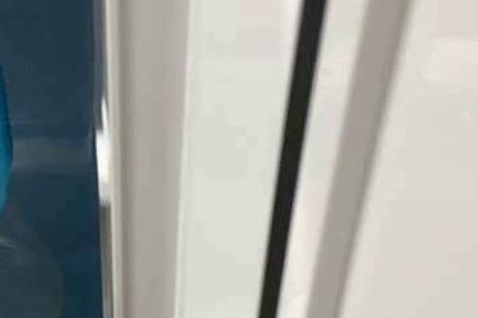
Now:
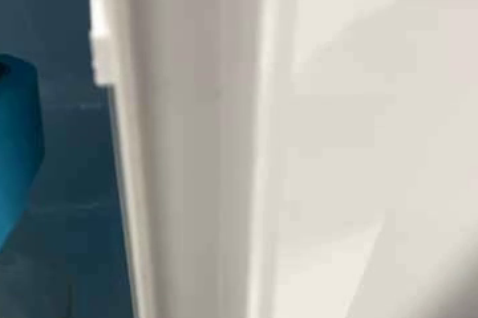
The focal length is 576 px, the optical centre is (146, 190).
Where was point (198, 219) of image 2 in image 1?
[149, 279]
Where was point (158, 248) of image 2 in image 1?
[126, 294]
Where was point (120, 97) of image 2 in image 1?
[111, 211]
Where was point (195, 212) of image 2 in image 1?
[148, 275]
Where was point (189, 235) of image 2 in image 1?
[144, 287]
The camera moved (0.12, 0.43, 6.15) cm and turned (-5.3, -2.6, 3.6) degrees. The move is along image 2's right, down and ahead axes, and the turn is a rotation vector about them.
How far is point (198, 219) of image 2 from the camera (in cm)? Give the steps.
Match in image 1: (149, 279)
Lens distortion: small
Without the rotation = (149, 279) rotated by (5.3, 2.6, -3.6) degrees = (179, 224)
Parallax in x = 179 - 198 = -19 px
Pixels from centre = 179 - 146 = 33 px
Depth = (focal length * move right - pixels from centre * move ahead) / parallax = (576 * 0.12 - 33 * 6.15) / (-19) = (69.12 - 202.95) / (-19) = -133.83 / (-19) = 7.0 cm
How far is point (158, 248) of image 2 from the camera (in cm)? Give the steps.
Match in image 1: (126, 294)
Lens distortion: small
Without the rotation = (126, 294) rotated by (5.3, 2.6, -3.6) degrees = (157, 240)
Parallax in y = 240 - 248 = -8 px, too small to triangulate
Depth ~ 8.0 cm
